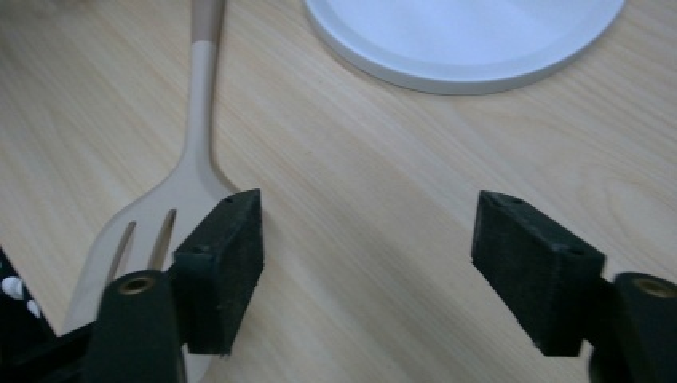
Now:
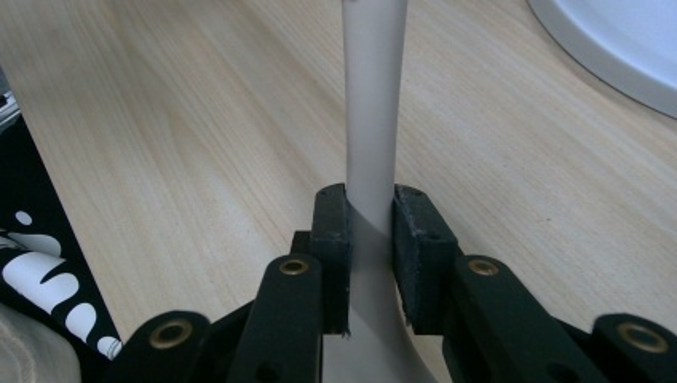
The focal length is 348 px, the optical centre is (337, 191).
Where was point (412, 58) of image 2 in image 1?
[229, 56]
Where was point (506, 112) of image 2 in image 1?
[289, 87]
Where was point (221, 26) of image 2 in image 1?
[90, 42]
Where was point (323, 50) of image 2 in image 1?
[167, 55]
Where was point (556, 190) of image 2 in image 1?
[316, 133]
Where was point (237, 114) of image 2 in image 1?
[104, 106]
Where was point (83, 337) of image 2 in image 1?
out of view
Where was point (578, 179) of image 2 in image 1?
[330, 125]
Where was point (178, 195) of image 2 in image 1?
[60, 169]
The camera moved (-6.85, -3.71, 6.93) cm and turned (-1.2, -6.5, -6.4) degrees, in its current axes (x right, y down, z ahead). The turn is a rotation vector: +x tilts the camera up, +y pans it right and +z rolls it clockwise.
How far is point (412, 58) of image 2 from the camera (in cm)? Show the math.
Match in image 1: (229, 56)
Lens distortion: small
Corrected for the turn = (229, 56) rotated by (1.2, 6.5, 6.4) degrees = (286, 42)
Parallax in x = 286 − 412 = -126 px
Pixels from centre = 286 − 337 = -51 px
Depth = (focal length × move right − pixels from centre × move ahead) ÷ parallax = (348 × (-6.85) − (-51) × 6.93) ÷ (-126) = (-2383.8 − (-353.43)) ÷ (-126) = -2030.37 ÷ (-126) = 16.1 cm
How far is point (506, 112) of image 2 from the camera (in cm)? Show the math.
Match in image 1: (289, 87)
Lens distortion: small
Corrected for the turn = (289, 87) rotated by (1.2, 6.5, 6.4) degrees = (341, 77)
Parallax in x = 341 − 506 = -165 px
Pixels from centre = 341 − 337 = 4 px
Depth = (focal length × move right − pixels from centre × move ahead) ÷ parallax = (348 × (-6.85) − 4 × 6.93) ÷ (-165) = (-2383.8 − 27.72) ÷ (-165) = -2411.52 ÷ (-165) = 14.6 cm
